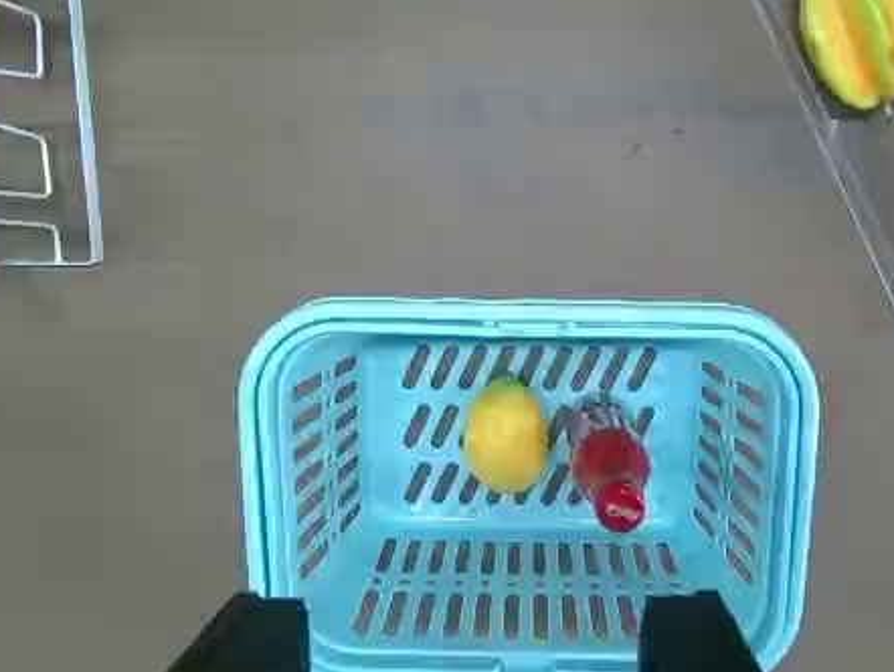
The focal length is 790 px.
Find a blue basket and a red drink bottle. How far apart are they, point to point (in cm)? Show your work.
Blue basket: at (526, 318), depth ≈ 42.7 cm
Red drink bottle: at (609, 466), depth ≈ 46.4 cm
Gap in the image plane ≈ 9.8 cm
Depth gap = 46.4 − 42.7 = 3.7 cm
Straight-line distance = √(gap in the image plane² + depth gap²) = √(9.8² + 3.7²) = 10.5 cm
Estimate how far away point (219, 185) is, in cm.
58.5
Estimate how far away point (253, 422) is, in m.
0.432
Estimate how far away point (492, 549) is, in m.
0.601
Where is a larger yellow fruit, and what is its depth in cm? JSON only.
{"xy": [858, 27], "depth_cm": 50.6}
